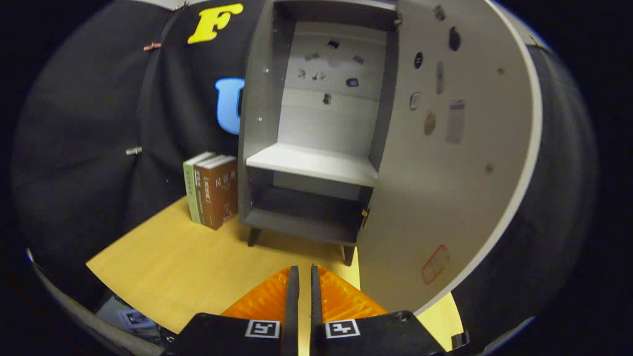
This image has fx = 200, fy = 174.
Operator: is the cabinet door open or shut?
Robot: The cabinet door is wide open.
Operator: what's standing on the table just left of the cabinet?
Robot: It's a few upright books, with brown and green covers.
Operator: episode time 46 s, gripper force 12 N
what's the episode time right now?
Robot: 46 s
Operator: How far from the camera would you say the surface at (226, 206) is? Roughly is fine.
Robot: about 657 millimeters
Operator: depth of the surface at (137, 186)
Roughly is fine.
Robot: about 722 millimeters
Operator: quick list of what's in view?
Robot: cabinet, books, letters, table, dark cloth, gripper fingers
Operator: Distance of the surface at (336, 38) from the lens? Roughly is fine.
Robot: about 543 millimeters
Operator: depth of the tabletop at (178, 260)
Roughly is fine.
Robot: about 443 millimeters
